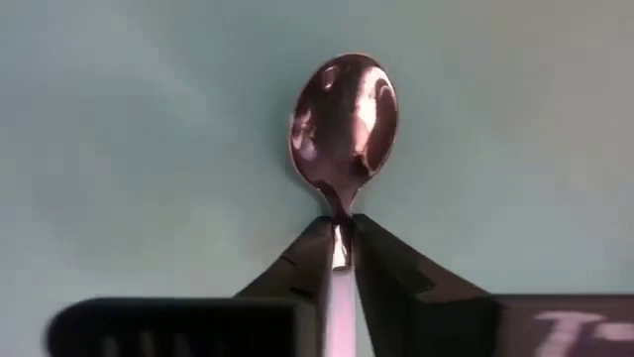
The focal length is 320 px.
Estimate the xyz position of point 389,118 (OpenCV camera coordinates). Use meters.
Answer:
(0.021, -0.018, 0.093)

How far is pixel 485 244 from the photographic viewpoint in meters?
0.110

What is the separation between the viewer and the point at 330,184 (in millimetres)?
97

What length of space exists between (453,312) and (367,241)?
0.039 m

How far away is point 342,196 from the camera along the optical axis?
0.098 m

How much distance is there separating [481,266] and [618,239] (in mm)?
50

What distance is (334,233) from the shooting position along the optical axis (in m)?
0.101

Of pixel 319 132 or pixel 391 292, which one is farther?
pixel 319 132

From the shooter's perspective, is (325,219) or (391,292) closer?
(391,292)

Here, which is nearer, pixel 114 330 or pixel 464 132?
pixel 114 330

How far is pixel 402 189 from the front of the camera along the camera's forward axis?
10.5 cm

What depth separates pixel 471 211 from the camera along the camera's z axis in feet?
0.351

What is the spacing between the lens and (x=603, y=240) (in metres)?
0.112

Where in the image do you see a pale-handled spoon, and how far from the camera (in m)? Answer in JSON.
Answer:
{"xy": [345, 125], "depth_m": 0.094}

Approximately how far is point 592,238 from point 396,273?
0.299 ft

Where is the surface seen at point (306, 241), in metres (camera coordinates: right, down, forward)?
(-0.003, 0.016, 0.082)

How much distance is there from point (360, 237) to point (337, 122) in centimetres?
3.4

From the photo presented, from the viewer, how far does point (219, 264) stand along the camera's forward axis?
0.104 metres
